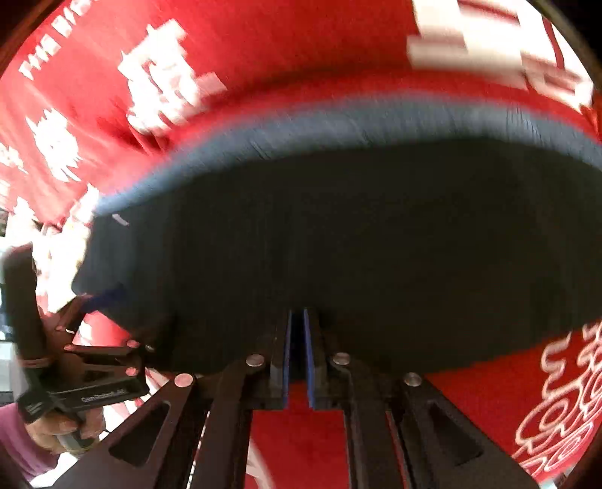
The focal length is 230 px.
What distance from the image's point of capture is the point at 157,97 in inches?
7.24

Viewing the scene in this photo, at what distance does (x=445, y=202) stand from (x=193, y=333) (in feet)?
0.67

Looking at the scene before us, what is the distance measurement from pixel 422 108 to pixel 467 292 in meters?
0.14

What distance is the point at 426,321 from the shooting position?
11.1 centimetres

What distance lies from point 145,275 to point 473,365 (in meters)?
0.29

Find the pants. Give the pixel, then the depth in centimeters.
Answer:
(358,245), 13.4 centimeters

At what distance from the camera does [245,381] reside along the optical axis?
0.221ft

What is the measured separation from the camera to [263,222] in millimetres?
158

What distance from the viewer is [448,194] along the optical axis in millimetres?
118

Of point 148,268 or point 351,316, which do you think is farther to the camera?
point 148,268

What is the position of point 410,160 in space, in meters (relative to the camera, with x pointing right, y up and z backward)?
(0.075, 0.062, -0.129)

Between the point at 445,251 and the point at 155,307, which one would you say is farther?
the point at 155,307

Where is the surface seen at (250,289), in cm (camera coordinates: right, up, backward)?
(-3.1, -2.3, -15.7)

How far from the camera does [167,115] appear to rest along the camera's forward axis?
0.20 meters

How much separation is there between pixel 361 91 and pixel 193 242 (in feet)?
0.64

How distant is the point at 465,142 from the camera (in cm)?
12.1

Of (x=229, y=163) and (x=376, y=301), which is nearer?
(x=376, y=301)

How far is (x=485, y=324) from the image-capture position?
95 millimetres
